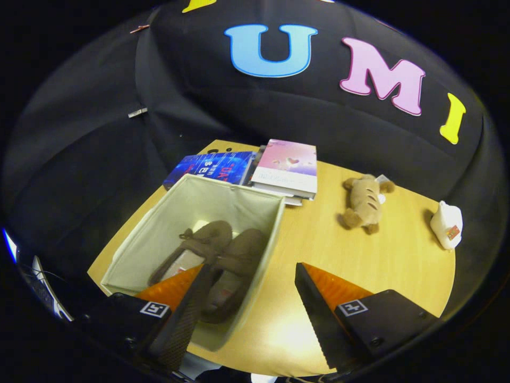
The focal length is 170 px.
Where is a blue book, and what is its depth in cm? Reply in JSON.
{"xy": [224, 166], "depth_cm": 50.0}
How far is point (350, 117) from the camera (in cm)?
50.7
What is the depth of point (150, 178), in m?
0.802
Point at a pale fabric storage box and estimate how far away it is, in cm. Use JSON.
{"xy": [203, 200], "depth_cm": 33.6}
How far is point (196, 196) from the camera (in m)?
0.331
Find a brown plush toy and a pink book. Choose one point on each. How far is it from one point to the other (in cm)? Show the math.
Brown plush toy: at (361, 214), depth ≈ 38.3 cm
Pink book: at (286, 172), depth ≈ 43.0 cm
Gap in the image plane ≈ 22.7 cm
Depth gap = 43.0 - 38.3 = 4.7 cm
Distance = sqrt(gap in the image plane^2 + depth gap^2) = sqrt(22.7^2 + 4.7^2) = 23.2 cm
